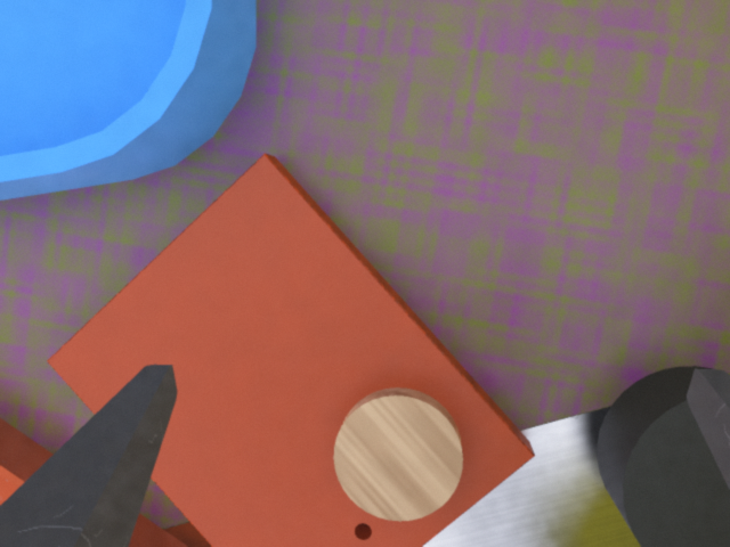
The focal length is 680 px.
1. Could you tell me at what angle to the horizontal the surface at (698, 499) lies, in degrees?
0 degrees
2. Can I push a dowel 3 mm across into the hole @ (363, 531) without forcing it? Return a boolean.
true
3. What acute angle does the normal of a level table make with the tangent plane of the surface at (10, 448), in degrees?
0 degrees
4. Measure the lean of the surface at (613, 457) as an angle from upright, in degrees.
0 degrees
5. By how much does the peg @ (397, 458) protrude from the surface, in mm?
9 mm
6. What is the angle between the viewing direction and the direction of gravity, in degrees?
8 degrees
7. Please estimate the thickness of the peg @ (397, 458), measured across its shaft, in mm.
39 mm
